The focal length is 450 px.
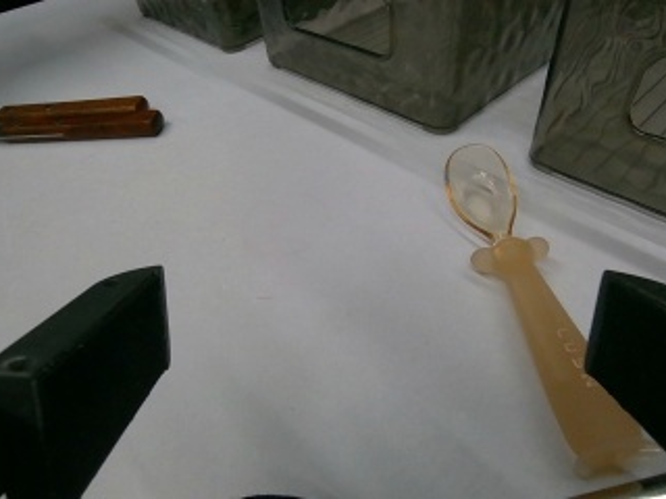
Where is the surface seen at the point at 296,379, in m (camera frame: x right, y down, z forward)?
(-0.012, 0.042, 0.145)

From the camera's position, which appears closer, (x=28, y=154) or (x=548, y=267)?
(x=548, y=267)

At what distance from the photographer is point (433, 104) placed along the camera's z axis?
0.722 ft

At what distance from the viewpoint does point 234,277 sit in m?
0.177

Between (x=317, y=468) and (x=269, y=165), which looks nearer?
(x=317, y=468)

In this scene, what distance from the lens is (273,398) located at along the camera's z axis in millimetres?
141

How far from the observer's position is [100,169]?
239 millimetres

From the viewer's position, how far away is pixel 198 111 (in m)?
0.272

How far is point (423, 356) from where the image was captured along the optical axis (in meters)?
0.146

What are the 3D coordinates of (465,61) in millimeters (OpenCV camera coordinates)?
(60, -86, 206)

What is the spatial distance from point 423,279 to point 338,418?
6.0cm

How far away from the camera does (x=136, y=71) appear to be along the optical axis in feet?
1.054

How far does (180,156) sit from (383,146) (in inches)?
4.25

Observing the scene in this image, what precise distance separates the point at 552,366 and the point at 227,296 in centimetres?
11.2

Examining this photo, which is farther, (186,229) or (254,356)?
(186,229)

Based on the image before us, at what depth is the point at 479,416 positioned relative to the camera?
0.131 m

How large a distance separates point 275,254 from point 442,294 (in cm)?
6.7
